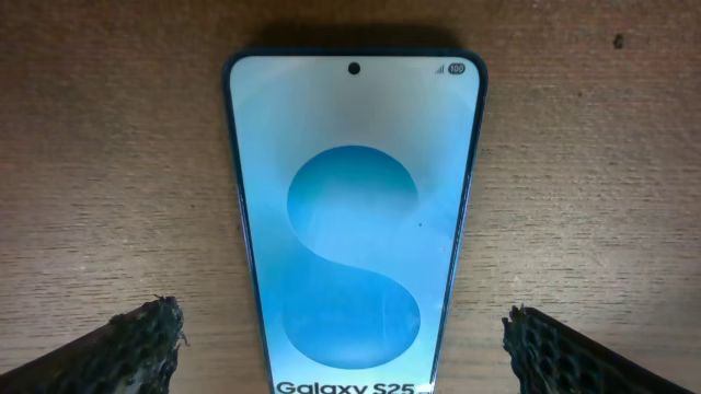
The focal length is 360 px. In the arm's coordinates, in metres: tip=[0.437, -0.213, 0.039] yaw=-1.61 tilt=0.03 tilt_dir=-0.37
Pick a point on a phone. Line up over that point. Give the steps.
Phone: at (354, 120)
Spot straight below the gripper: (347, 252)
Gap right in the picture ≈ 0.002 m
Gap up in the picture ≈ 0.047 m
Picture right, in the arm's axes = (cos(yaw), sin(yaw)) = (cos(-1.61), sin(-1.61)) = (-0.039, -0.999)
Picture up, in the arm's axes = (-sin(yaw), cos(yaw)) = (0.999, -0.039)
Move = gap right * picture right + gap up * picture up = 0.002 * (-0.039, -0.999) + 0.047 * (0.999, -0.039) = (0.047, -0.004) m
Goal = tip + move = (0.437, -0.213) + (0.047, -0.004) = (0.484, -0.217) m
Distance to move = sqrt(0.047^2 + (-0.004)^2) = 0.047 m
Lined up before moving (within 0.02 m)? 0.047 >= 0.02, so no
